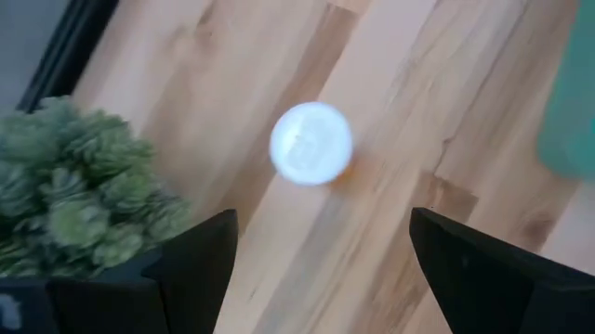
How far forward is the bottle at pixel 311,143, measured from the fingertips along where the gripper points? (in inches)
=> 2.6 inches
